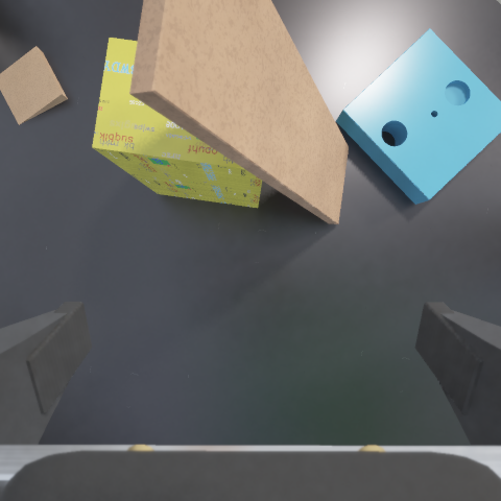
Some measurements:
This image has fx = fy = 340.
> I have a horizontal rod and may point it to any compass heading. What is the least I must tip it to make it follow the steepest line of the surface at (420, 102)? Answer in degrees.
0°
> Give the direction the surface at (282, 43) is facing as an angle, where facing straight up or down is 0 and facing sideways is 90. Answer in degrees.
63°
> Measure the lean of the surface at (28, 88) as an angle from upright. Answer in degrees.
79°
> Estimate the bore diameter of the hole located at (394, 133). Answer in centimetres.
2 cm
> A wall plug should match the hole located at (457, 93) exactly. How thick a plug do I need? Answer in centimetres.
2 cm
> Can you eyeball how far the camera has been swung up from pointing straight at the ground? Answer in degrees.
1°
